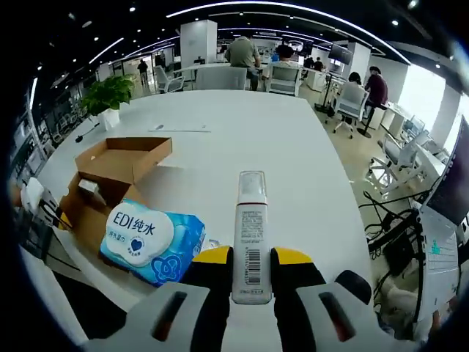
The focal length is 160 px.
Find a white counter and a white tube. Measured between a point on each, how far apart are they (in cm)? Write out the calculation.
White counter: at (242, 147), depth ~ 46.3 cm
White tube: at (251, 238), depth ~ 10.3 cm
Offset in the image plane ~ 13.9 cm
Depth offset = 46.3 - 10.3 = 36.0 cm
Straight-line distance = sqrt(offset in the image plane**2 + depth offset**2) = sqrt(13.9**2 + 36.0**2) = 38.6 cm
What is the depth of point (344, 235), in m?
0.273
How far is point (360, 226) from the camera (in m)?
0.283
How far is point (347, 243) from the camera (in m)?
0.259
